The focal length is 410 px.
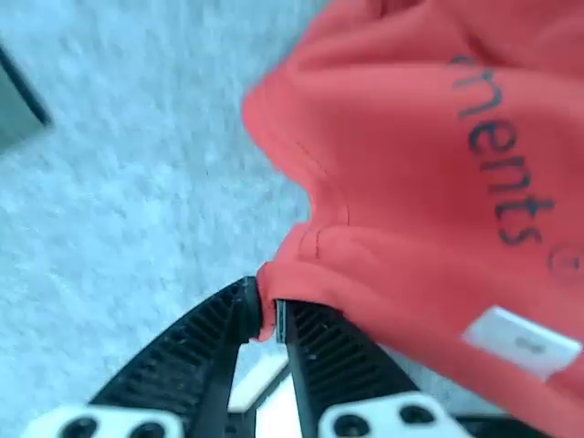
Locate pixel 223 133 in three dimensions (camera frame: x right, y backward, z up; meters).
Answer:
(-0.027, -0.188, 0.037)

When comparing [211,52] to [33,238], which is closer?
[211,52]

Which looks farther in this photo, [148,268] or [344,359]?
[148,268]

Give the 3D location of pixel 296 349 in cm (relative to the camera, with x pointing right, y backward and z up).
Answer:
(0.3, -9.9, -3.2)

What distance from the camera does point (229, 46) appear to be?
170 mm

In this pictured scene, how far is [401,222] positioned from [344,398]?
74 mm

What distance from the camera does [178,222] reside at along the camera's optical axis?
210 millimetres

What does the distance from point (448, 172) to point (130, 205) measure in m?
0.147

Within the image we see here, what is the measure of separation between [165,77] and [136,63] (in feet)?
0.041

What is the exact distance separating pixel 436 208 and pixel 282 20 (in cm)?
9.5

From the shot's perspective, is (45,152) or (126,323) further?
(126,323)

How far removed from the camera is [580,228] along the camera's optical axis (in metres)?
0.128

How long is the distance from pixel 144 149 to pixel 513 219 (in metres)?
0.152

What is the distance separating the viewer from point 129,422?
7.2 cm

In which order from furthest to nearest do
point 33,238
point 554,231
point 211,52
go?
point 33,238 > point 211,52 > point 554,231

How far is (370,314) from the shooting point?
128 millimetres

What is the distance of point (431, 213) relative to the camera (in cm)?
13.8

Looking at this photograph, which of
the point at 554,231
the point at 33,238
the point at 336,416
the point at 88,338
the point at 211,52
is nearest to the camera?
the point at 336,416

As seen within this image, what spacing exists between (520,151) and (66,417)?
5.35 inches

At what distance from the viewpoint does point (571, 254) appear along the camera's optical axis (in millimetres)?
129

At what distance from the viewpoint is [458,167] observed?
13.4cm

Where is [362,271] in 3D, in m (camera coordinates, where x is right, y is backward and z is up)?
(0.026, -0.135, -0.018)

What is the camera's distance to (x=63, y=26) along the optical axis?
16.6 centimetres
